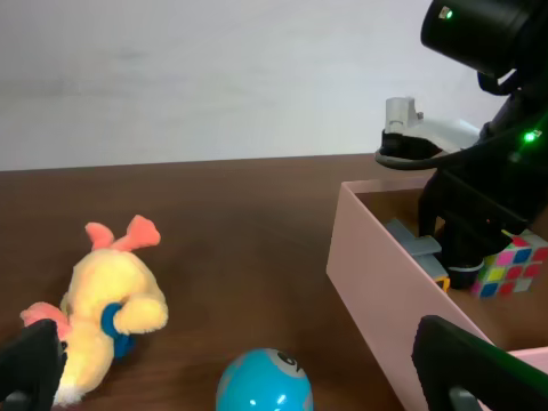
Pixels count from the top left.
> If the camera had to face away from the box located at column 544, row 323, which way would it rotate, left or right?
Left
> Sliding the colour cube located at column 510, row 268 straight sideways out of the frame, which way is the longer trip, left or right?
Left
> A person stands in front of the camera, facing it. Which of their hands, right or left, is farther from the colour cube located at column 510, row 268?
Right
